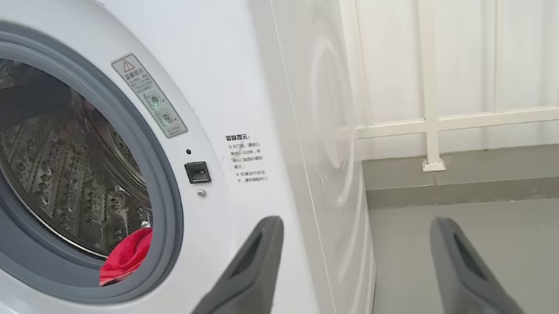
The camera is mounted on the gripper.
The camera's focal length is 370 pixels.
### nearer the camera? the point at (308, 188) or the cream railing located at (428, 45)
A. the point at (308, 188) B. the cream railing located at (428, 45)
A. the point at (308, 188)

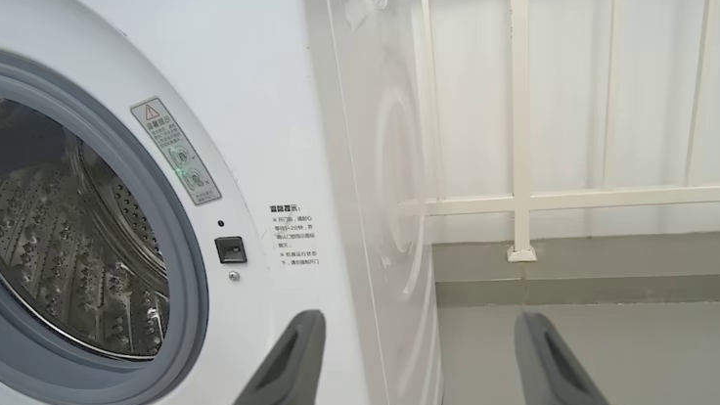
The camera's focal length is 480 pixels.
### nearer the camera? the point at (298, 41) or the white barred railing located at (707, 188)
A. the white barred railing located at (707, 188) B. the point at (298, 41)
B. the point at (298, 41)

